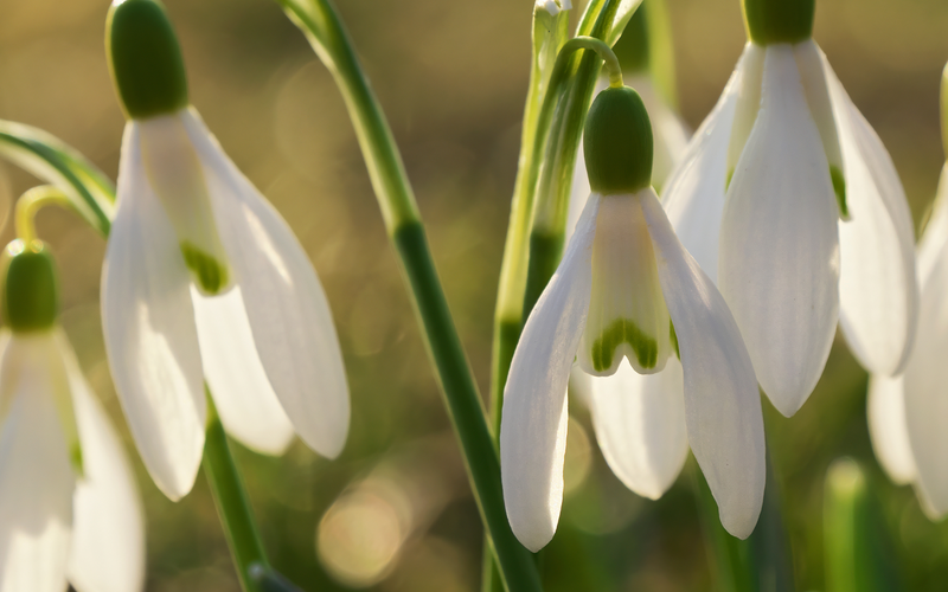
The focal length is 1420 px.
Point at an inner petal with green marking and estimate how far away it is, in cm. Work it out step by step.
Position in the image: (623, 295)
Edges: (621, 195), (640, 373)
Span in pixels = √((640 - 621)² + (373 - 195)²) = 179 px
Actual span ≈ 1.0 cm
Depth = focal length × actual span / span in pixels = 1420 × 1.0 / 179 = 7.9 cm
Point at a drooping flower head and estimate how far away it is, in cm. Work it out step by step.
Position in the image: (632, 325)
Edges: (550, 538), (621, 90)
Span in pixels = √((621 - 550)² + (538 - 90)²) = 454 px
Actual span ≈ 2.5 cm
Depth = focal length × actual span / span in pixels = 1420 × 2.5 / 454 = 7.8 cm
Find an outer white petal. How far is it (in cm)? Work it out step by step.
Position in the image: (152, 332)
Edges: (127, 126), (177, 499)
Span in pixels = √((177 - 127)² + (499 - 126)²) = 376 px
Actual span ≈ 2.4 cm
Depth = focal length × actual span / span in pixels = 1420 × 2.4 / 376 = 9.1 cm
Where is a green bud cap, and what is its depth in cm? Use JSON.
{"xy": [617, 142], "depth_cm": 8.2}
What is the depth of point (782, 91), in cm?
8.5
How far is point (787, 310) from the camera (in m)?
0.081
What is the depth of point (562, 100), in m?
0.089
